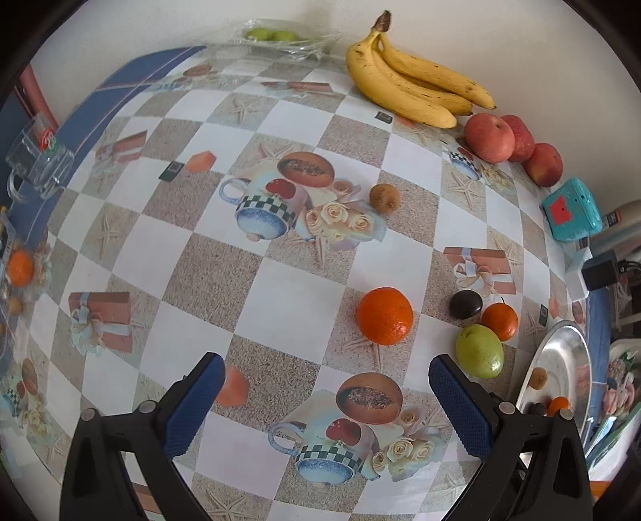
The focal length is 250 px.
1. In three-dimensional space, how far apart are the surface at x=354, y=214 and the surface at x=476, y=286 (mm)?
134 mm
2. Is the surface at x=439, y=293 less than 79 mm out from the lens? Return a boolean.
False
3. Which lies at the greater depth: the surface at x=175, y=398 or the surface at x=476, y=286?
The surface at x=476, y=286
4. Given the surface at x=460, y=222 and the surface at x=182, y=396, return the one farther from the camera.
The surface at x=460, y=222
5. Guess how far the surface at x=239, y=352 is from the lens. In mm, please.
163 mm
